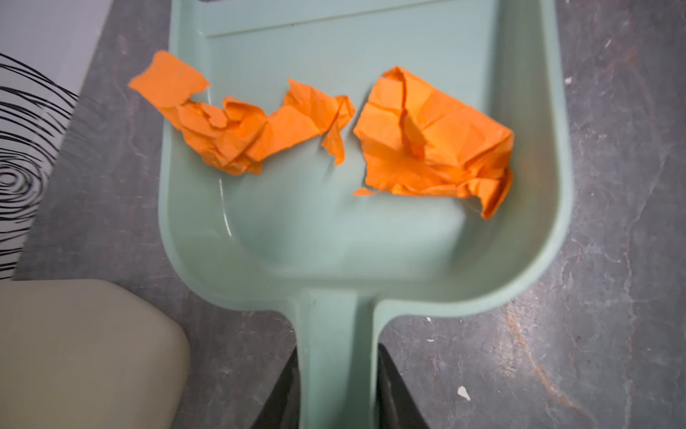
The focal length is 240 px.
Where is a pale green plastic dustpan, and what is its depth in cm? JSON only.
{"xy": [275, 240], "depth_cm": 11.7}
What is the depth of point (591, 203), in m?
0.19
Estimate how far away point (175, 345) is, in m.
0.24
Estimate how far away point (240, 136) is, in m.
0.11
